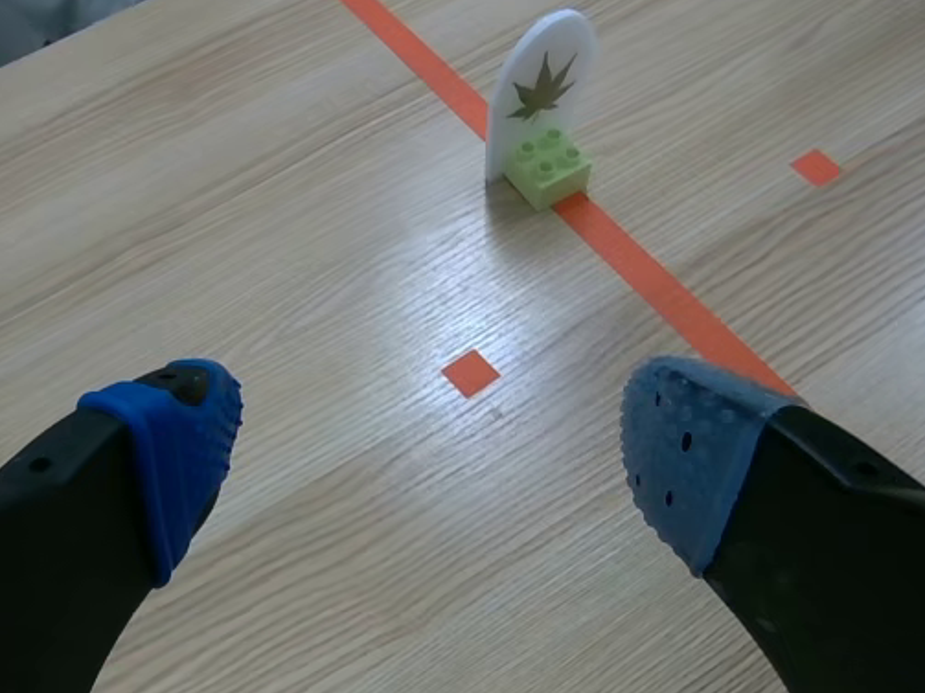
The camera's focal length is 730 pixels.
Q1. Grasp planning: width of the green brick located at (545,168), in millimeters? Number only.
A1. 36

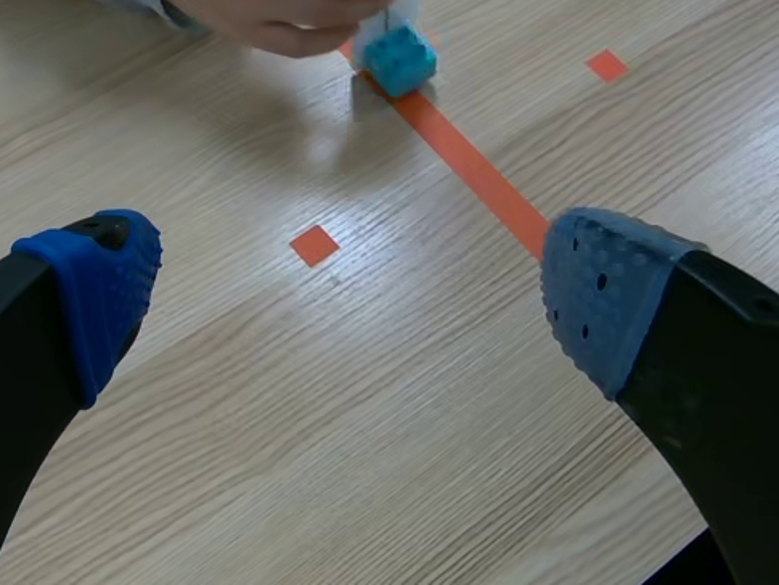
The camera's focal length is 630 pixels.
Q2. Grasp planning: width of the blue brick located at (400,61), in millimeters? Number only.
A2. 36

